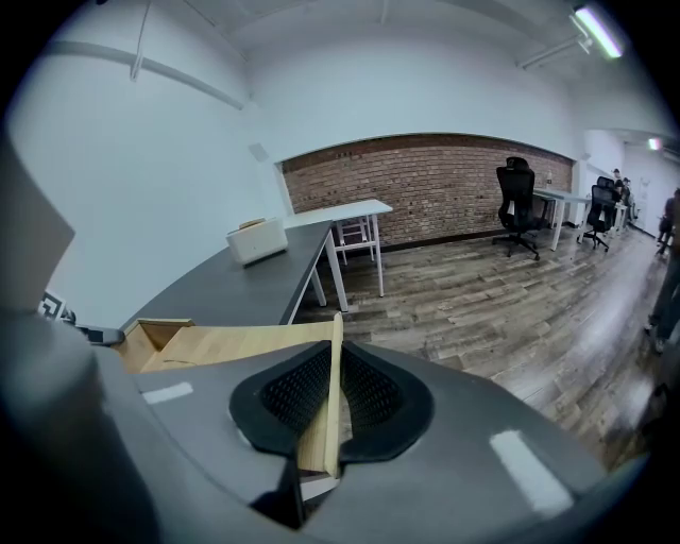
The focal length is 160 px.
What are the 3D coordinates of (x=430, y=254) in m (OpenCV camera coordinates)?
(1.082, -0.165, 1.784)

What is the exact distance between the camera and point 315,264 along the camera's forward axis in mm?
501

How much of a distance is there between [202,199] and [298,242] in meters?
0.805

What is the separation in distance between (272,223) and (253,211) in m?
1.093

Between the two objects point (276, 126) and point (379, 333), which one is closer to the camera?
point (379, 333)

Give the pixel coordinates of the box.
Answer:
[150,332]

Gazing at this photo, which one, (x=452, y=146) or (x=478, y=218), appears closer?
(x=452, y=146)

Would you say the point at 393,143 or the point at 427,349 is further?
the point at 393,143

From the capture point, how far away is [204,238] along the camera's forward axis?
81.6 centimetres

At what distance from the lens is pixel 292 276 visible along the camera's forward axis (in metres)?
0.395

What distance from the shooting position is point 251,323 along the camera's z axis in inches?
10.22

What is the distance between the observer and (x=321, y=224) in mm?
920

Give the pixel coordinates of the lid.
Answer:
(239,343)

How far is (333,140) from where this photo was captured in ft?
4.659

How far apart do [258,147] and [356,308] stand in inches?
72.48

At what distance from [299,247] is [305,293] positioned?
3.619 ft

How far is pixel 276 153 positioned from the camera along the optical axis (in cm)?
148.3

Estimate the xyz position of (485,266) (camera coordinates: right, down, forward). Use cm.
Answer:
(148.5, -2.1, 132.9)

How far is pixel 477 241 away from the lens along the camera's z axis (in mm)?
1802
